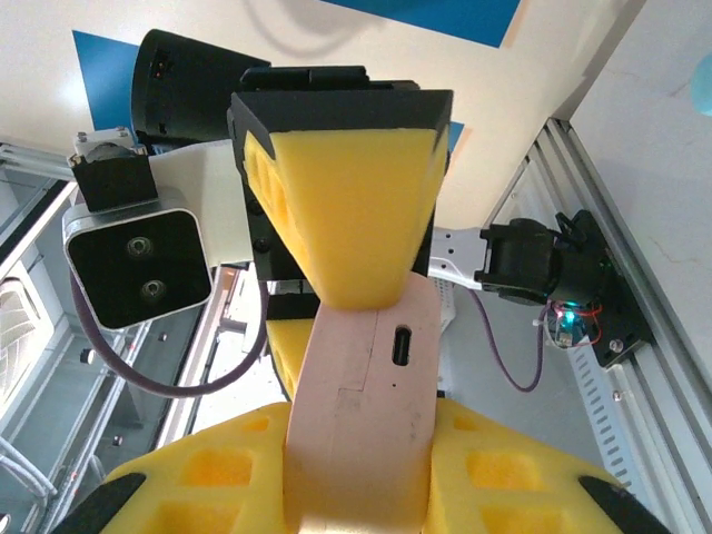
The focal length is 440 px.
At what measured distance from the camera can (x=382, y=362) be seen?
7.8cm

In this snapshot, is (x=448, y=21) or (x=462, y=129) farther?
(x=462, y=129)

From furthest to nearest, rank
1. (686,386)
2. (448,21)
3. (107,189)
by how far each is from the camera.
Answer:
(448,21), (686,386), (107,189)

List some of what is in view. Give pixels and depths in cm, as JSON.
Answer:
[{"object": "charging port", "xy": [401, 345], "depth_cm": 8.3}]

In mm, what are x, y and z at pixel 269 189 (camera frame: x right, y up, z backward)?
(-19, 17, -98)

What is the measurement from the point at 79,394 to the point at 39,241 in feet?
4.45

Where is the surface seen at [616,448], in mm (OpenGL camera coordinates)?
(267, -186, -436)

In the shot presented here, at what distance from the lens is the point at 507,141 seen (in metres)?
0.73

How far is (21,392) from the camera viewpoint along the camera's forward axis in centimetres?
360.7

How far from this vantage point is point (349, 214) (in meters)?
0.08

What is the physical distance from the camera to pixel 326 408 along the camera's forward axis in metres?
0.07

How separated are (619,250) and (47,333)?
4.07 m

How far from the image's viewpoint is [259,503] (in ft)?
0.18

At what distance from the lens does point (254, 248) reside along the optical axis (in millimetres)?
167

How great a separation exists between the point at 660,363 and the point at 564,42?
456 mm

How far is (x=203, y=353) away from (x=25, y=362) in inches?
54.77

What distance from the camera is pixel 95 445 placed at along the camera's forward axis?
348.5 cm

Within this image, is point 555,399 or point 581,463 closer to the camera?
point 581,463
